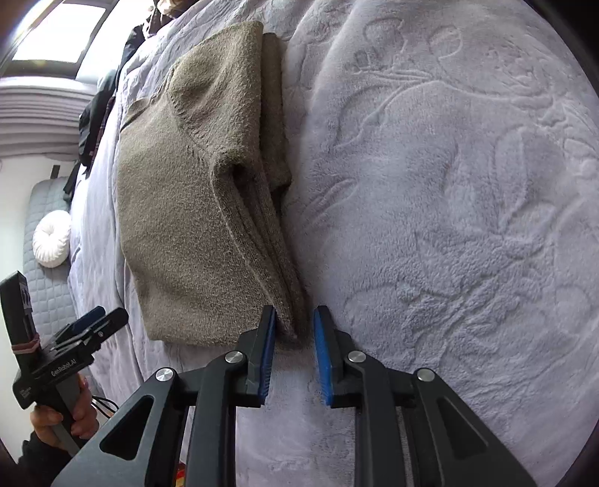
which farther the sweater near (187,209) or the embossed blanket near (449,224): the sweater
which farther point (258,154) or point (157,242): point (157,242)
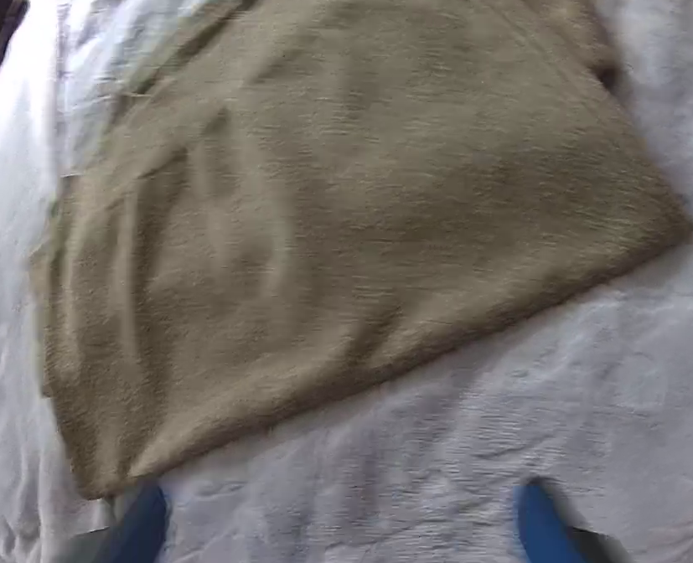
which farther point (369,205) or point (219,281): point (219,281)
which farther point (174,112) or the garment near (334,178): point (174,112)
